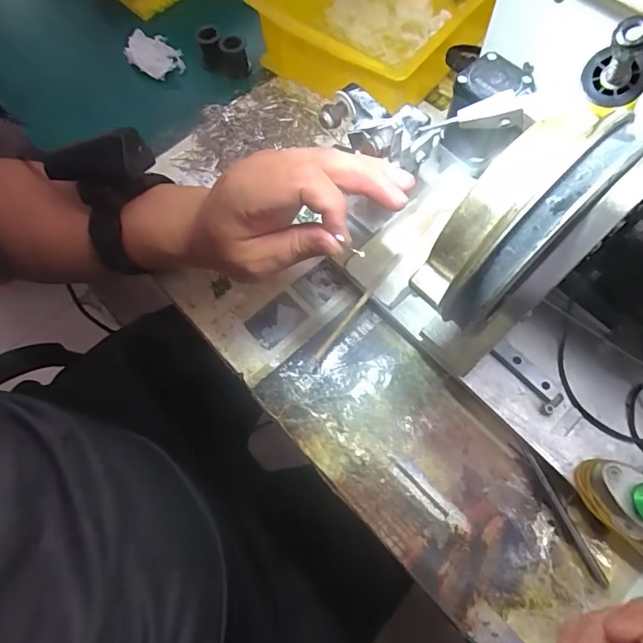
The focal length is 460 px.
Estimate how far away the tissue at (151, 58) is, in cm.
48.6
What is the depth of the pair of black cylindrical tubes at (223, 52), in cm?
47.0
